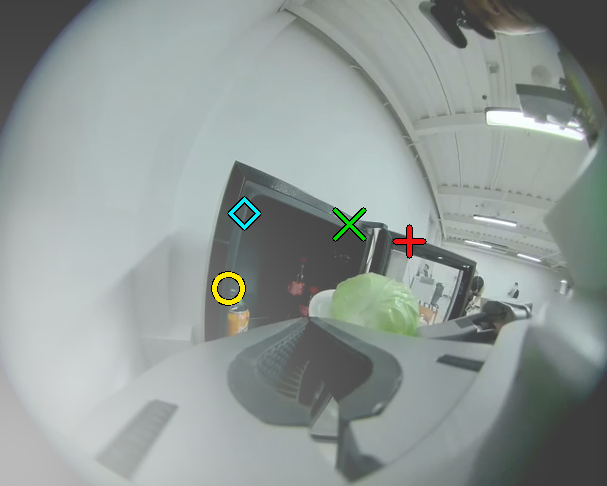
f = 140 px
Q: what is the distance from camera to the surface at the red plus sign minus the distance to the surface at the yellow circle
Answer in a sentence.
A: The difference in camera distance, the surface at the red plus sign minus the surface at the yellow circle, is 13.9 cm.
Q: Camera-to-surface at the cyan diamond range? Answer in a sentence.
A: From the lens, the surface at the cyan diamond is about 17.4 cm away.
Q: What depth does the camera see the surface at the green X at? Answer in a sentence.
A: The range from the camera to the surface at the green X is 30.6 cm.
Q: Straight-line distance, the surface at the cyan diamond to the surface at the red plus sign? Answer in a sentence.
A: The distance of the surface at the cyan diamond from the surface at the red plus sign is about 37.3 cm.
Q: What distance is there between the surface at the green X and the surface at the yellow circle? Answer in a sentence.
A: The actual distance between the surface at the green X and the surface at the yellow circle is close to 26.1 cm.
